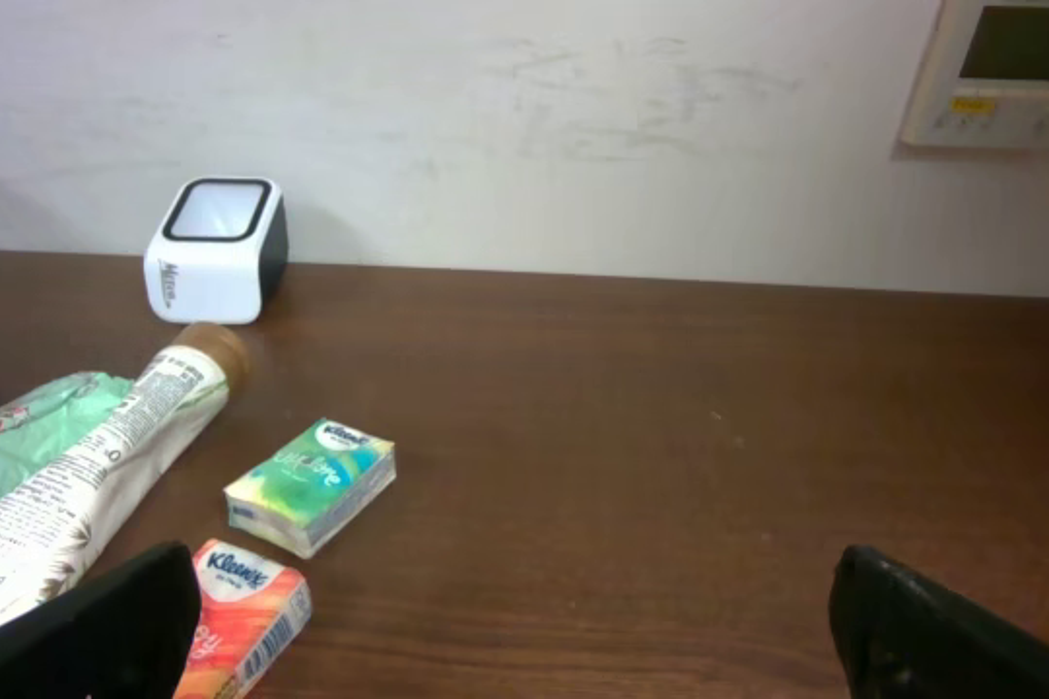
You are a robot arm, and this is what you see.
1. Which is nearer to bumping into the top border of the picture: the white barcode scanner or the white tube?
the white barcode scanner
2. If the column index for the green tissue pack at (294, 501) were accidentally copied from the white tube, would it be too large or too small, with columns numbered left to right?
too small
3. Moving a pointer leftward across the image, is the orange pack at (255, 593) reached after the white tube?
no
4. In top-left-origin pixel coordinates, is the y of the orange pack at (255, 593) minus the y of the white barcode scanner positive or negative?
positive
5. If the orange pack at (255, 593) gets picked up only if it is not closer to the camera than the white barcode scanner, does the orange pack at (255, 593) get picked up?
no
